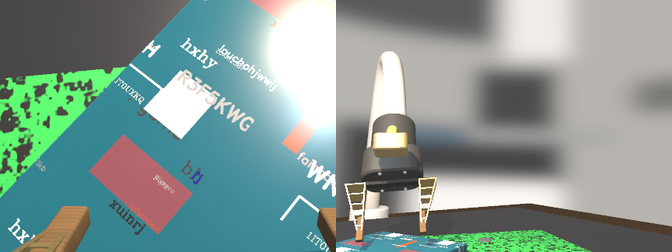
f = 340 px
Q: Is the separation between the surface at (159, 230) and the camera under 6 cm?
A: no
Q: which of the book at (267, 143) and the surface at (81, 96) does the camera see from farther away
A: the surface at (81, 96)
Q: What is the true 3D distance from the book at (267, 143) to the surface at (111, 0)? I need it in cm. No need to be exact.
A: 11 cm
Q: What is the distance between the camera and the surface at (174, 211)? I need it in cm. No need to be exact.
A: 12 cm
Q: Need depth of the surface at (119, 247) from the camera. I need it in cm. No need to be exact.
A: 12 cm
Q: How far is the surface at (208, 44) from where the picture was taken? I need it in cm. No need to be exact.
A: 14 cm
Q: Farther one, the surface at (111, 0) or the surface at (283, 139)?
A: the surface at (111, 0)
